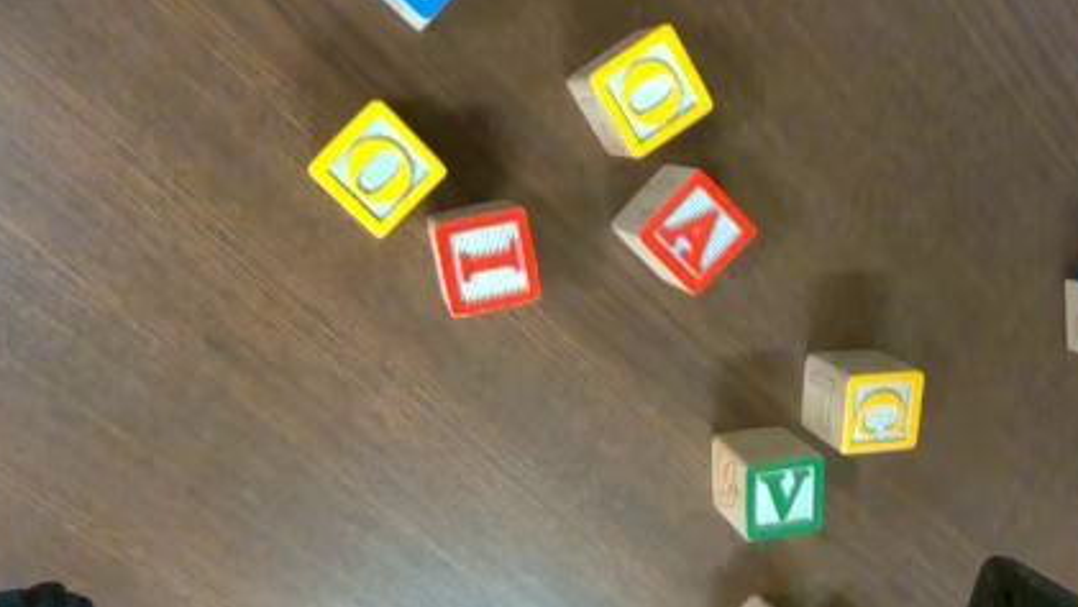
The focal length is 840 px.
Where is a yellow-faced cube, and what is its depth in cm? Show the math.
Pixel: (375, 167)
Opposite edges: (340, 133), (414, 207)
Apparent size = sqrt((414 - 340)^2 + (207 - 133)^2) = 105 px
True size: about 3.1 cm
Distance = focal length * true size / apparent size = 840 * 3.1 / 105 = 24.8 cm
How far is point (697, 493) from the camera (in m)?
0.328
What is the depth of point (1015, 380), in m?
0.339
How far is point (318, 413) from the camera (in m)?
0.296
